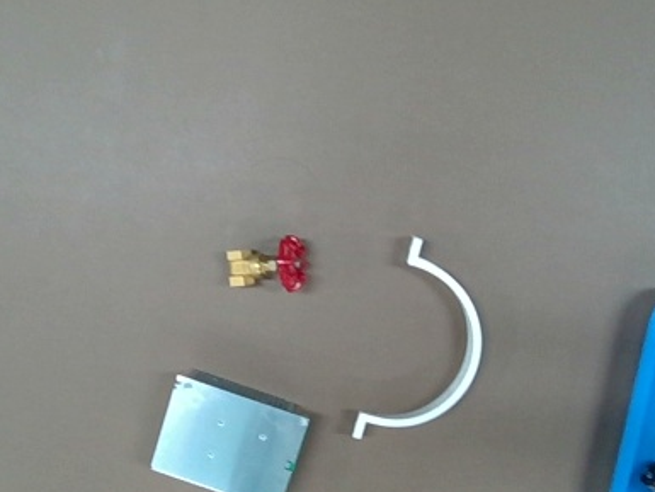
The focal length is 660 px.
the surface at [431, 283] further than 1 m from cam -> No
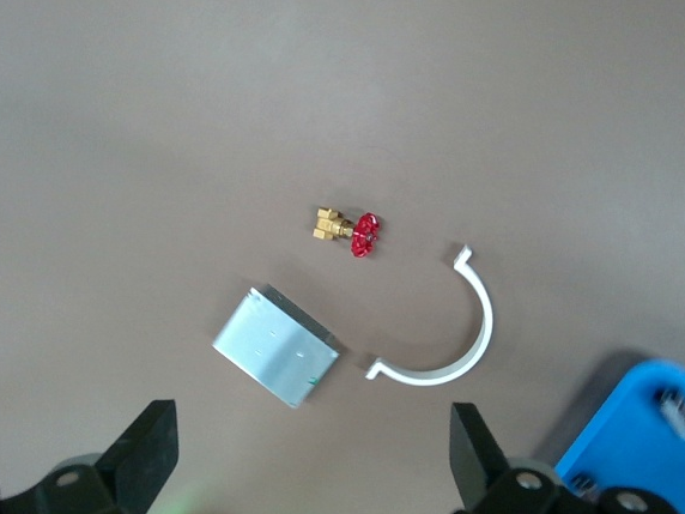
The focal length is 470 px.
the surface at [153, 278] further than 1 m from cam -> No
